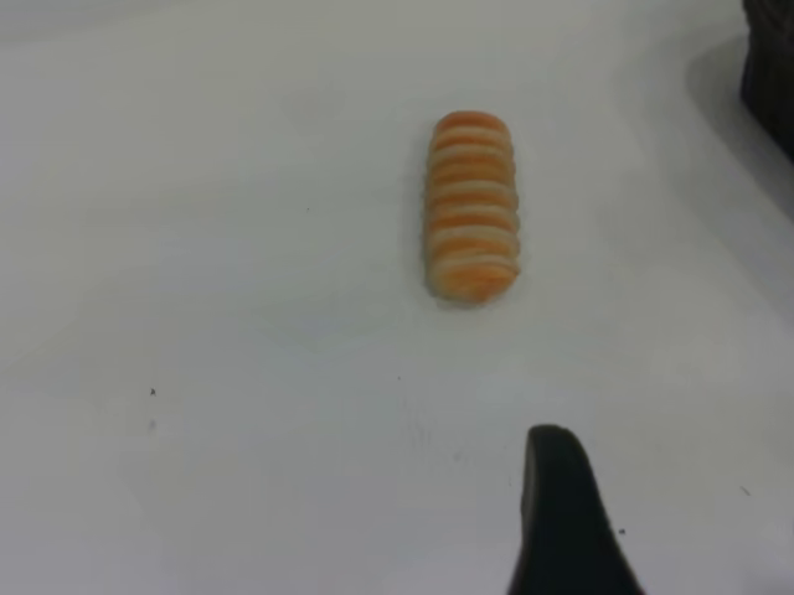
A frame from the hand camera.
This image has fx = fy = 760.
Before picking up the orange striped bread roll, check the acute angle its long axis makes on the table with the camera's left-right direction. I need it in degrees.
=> 89
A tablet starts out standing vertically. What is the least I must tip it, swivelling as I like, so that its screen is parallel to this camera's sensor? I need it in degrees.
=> 63
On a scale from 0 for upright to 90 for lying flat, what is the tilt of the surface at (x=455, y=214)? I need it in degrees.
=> 68
